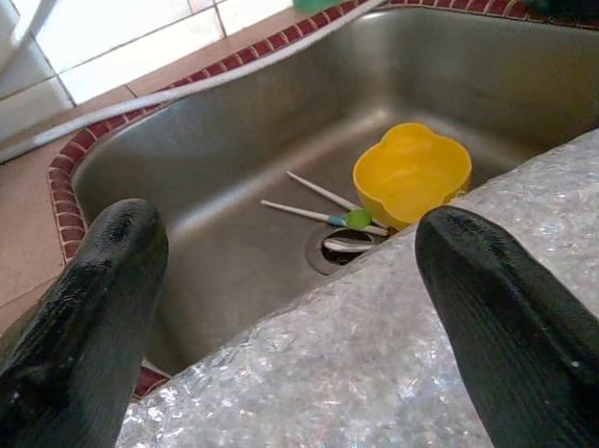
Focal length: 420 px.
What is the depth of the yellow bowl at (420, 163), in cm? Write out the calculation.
True size ≈ 11.3 cm
Edge pixels: (360, 201), (456, 142)
Apparent size = √((456 - 360)² + (201 - 142)²) = 113 px
Depth = focal length · true size / apparent size = 420 · 11.3 / 113 = 42.0 cm
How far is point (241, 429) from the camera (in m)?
0.118
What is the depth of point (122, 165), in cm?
40.7
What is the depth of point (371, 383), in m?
0.123
